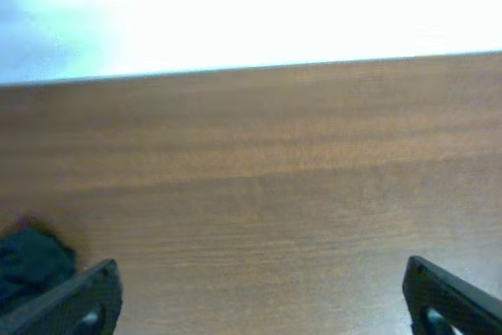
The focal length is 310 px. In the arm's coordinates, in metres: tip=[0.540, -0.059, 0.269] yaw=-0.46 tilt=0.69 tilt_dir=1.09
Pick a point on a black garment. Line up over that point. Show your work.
Black garment: pixel (16, 268)
Where the gripper would land: (260, 248)
Gap right in the image ≈ -0.273 m
Gap up in the image ≈ -0.024 m
Image right, in the arm's axes = (cos(yaw), sin(yaw)) = (cos(-0.46), sin(-0.46)) = (0.896, -0.444)
Image up, in the arm's axes = (-sin(yaw), cos(yaw)) = (0.444, 0.896)
Move = gap right × image right + gap up × image up = -0.273 × (0.896, -0.444) + (-0.024) × (0.444, 0.896) = (-0.255, 0.100) m
Target = tip + move = (0.540, -0.059) + (-0.255, 0.100) = (0.285, 0.041) m
Length of the move = √((-0.255)² + 0.100²) = 0.274 m
Lined up before the move (within 0.02 m)? 0.274 ≥ 0.02, so no
